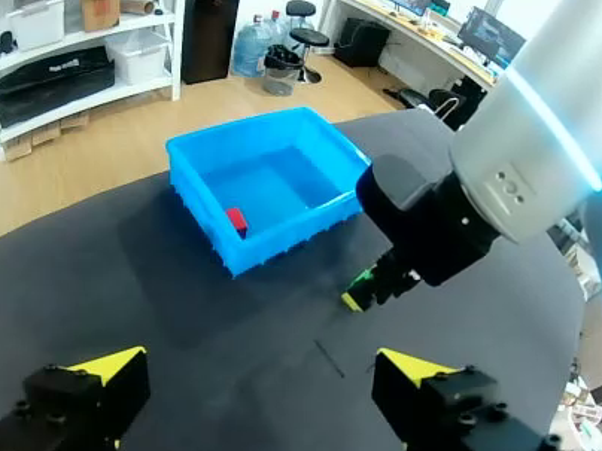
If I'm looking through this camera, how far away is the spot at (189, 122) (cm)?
160.2 centimeters.
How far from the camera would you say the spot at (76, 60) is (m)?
1.229 meters.
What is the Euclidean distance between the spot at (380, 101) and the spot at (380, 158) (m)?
2.467 meters.
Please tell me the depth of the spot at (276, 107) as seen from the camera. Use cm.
190.8 centimeters.
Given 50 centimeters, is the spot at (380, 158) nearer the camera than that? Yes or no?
Yes.
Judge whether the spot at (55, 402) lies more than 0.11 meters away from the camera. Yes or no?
No.
